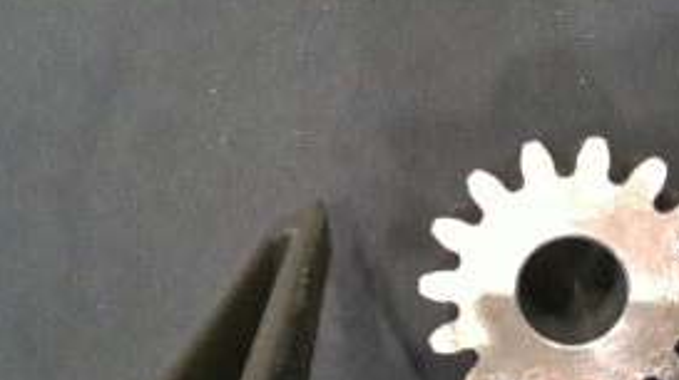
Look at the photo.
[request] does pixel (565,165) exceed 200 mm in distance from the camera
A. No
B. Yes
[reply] A
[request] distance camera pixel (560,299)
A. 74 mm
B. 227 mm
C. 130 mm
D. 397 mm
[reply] C
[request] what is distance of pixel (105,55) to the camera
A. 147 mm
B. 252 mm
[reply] A
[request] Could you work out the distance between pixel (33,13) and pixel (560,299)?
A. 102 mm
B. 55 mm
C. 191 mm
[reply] A
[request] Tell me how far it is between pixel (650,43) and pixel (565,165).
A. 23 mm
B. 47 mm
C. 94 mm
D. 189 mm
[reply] A
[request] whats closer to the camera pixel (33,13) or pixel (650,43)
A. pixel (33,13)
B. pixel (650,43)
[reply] B
